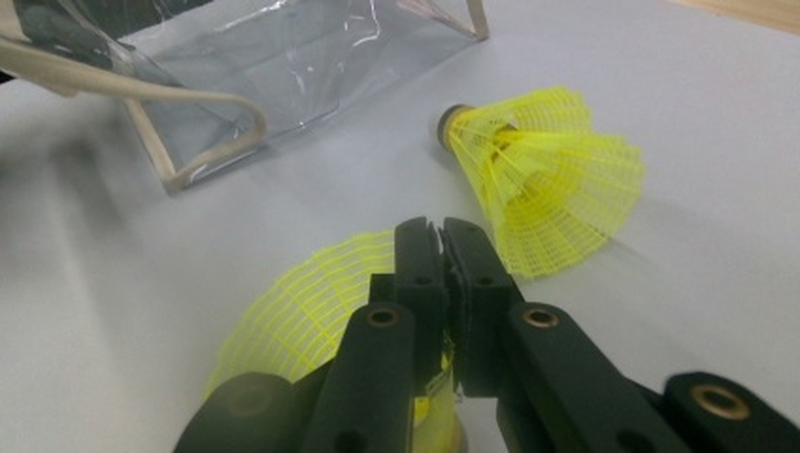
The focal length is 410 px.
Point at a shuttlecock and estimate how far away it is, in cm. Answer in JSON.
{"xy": [553, 174], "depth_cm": 19.0}
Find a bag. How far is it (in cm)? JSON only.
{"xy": [216, 65], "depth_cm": 33.8}
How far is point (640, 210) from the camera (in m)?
0.19
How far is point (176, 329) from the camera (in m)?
0.19
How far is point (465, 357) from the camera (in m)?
0.08
